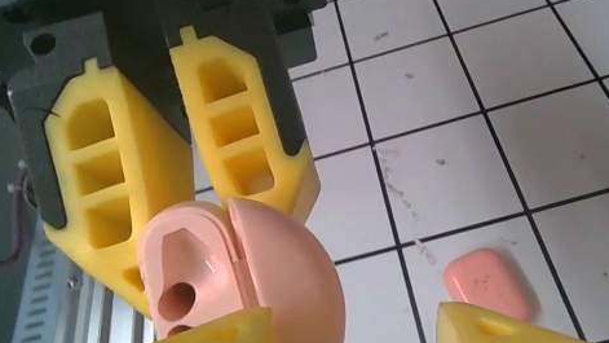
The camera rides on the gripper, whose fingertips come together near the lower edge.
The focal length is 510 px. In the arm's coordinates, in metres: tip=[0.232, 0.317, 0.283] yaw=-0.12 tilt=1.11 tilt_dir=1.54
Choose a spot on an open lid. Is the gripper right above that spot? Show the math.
Open lid: pixel (300, 308)
Going straight down, the gripper lands: below the image
Offset right in the image ≈ -0.011 m
Offset up in the image ≈ 0.005 m
Image right, in the arm's axes = (cos(yaw), sin(yaw)) = (cos(-0.12), sin(-0.12)) = (0.993, -0.120)
Image up, in the arm's axes = (-sin(yaw), cos(yaw)) = (0.120, 0.993)
Move = offset right × image right + offset up × image up = -0.011 × (0.993, -0.120) + 0.005 × (0.120, 0.993) = (-0.010, 0.006) m
New position = tip + move = (0.232, 0.317) + (-0.010, 0.006) = (0.222, 0.323) m
Distance to move = √((-0.010)² + 0.006²) = 0.012 m
Lined up (within 0.02 m)? 0.012 < 0.02, so yes
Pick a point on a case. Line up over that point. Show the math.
Case: pixel (184, 275)
Going straight down, the gripper lands: below the image
Offset right in the image ≈ -0.039 m
Offset up in the image ≈ 0.015 m
Image right, in the arm's axes = (cos(yaw), sin(yaw)) = (cos(-0.12), sin(-0.12)) = (0.993, -0.120)
Image up, in the arm's axes = (-sin(yaw), cos(yaw)) = (0.120, 0.993)
Move = offset right × image right + offset up × image up = -0.039 × (0.993, -0.120) + 0.015 × (0.120, 0.993) = (-0.037, 0.020) m
New position = tip + move = (0.232, 0.317) + (-0.037, 0.020) = (0.195, 0.337) m
Distance to move = √((-0.037)² + 0.020²) = 0.042 m
Lined up before the move (within 0.02 m)? 0.042 ≥ 0.02, so no
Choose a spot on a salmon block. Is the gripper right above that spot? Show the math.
Salmon block: pixel (490, 281)
Going straight down, the gripper lands: below the image
Offset right in the image ≈ 0.049 m
Offset up in the image ≈ 0.101 m
Image right, in the arm's axes = (cos(yaw), sin(yaw)) = (cos(-0.12), sin(-0.12)) = (0.993, -0.120)
Image up, in the arm's axes = (-sin(yaw), cos(yaw)) = (0.120, 0.993)
Move = offset right × image right + offset up × image up = 0.049 × (0.993, -0.120) + 0.101 × (0.120, 0.993) = (0.061, 0.094) m
New position = tip + move = (0.232, 0.317) + (0.061, 0.094) = (0.293, 0.411) m
Distance to move = √(0.061² + 0.094²) = 0.112 m
Lined up (within 0.02 m)? 0.112 ≥ 0.02, so no
